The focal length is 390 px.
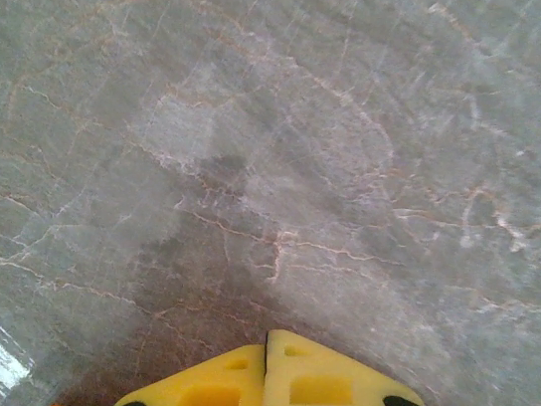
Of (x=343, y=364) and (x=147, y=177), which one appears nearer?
(x=343, y=364)

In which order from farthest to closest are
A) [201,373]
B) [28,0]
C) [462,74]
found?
[462,74] → [28,0] → [201,373]

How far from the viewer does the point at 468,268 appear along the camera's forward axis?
175 mm

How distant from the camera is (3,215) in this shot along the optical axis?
0.143 m

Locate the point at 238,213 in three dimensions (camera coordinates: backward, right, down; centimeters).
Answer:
(-15.7, -1.3, 0.4)

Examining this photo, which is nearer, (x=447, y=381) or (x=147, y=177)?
(x=147, y=177)

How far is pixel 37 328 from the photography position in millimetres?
147

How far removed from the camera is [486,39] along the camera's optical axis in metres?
0.171

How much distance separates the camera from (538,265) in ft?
0.591

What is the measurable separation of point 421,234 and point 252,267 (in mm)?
75

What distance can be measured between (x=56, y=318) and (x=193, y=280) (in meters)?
0.054

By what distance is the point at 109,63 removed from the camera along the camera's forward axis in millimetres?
147

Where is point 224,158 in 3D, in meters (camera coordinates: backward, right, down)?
(-0.155, -0.018, -0.018)

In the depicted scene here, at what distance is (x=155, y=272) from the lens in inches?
6.02

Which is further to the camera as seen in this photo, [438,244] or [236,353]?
[438,244]

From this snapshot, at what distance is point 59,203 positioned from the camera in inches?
5.75

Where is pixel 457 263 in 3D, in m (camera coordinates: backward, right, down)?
(-0.174, 0.083, 0.027)

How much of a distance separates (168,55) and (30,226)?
84 millimetres

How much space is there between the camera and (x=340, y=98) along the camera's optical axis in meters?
0.162

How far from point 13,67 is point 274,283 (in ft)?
0.423

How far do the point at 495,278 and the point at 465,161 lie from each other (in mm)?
55

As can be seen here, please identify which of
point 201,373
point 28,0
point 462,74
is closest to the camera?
point 201,373

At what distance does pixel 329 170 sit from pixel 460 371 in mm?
110
